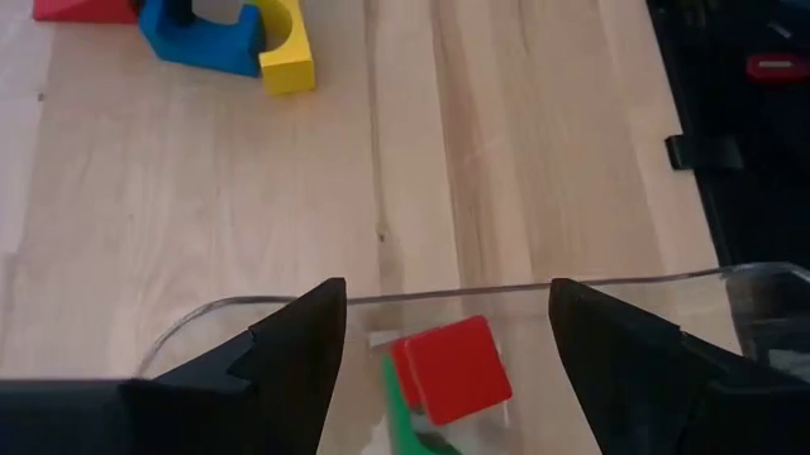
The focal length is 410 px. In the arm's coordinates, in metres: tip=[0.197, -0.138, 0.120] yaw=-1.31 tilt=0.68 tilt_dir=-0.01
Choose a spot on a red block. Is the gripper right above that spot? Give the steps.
Red block: at (454, 370)
Where the gripper would land: (379, 333)
Offset right in the picture ≈ 0.021 m
Offset up in the picture ≈ -0.018 m
Picture right, in the arm's axes = (cos(yaw), sin(yaw)) = (cos(-1.31), sin(-1.31)) = (0.258, -0.966)
Picture up, in the arm's axes = (-sin(yaw), cos(yaw)) = (0.966, 0.258)
Move = offset right · picture right + offset up · picture up = 0.021 · (0.258, -0.966) + (-0.018) · (0.966, 0.258) = (-0.012, -0.025) m
Goal = tip + move = (0.197, -0.138) + (-0.012, -0.025) = (0.185, -0.163) m
Length of the move = √((-0.012)² + (-0.025)²) = 0.028 m
Lined up (within 0.02 m)? 0.028 ≥ 0.02, so no
